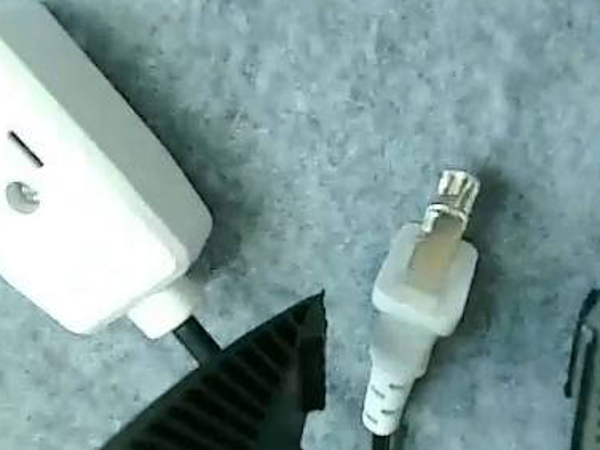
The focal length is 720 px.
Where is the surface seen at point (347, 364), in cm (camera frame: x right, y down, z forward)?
(0.9, 2.8, 14.5)

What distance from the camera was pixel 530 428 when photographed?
14.4 centimetres

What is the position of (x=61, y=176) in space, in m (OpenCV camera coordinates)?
(-0.036, -0.007, 0.114)

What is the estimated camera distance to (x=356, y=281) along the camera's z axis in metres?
0.137

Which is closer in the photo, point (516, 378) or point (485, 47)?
point (485, 47)

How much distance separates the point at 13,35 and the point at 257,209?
0.159ft

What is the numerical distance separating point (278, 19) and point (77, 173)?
40 millimetres

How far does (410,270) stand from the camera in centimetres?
11.3

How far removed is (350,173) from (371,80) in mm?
17

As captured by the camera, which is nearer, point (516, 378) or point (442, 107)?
point (442, 107)

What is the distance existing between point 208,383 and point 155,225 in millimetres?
27

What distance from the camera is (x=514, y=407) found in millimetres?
142

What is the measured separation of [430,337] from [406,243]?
0.016 m

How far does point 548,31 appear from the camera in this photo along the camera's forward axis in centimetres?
11.1

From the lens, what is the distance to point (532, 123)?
0.385ft

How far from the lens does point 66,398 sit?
0.531 ft

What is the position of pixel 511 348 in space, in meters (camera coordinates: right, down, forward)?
(0.041, 0.024, 0.137)

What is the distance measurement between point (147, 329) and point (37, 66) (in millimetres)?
46

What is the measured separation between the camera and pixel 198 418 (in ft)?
0.324

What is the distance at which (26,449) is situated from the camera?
0.171m
